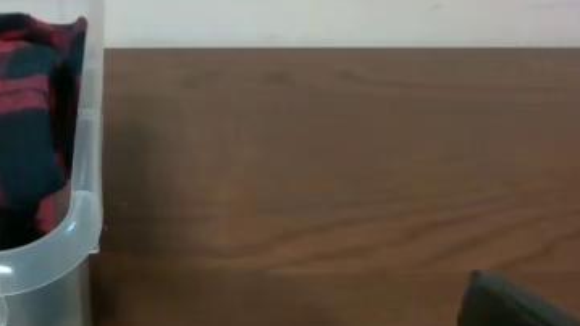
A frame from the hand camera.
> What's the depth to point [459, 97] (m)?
0.544 m
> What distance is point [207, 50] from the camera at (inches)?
23.3 in
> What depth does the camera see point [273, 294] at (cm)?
31.8 cm
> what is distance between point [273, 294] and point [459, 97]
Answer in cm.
31.9 cm
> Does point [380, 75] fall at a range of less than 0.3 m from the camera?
no
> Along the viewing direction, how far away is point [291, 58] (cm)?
58.7 cm
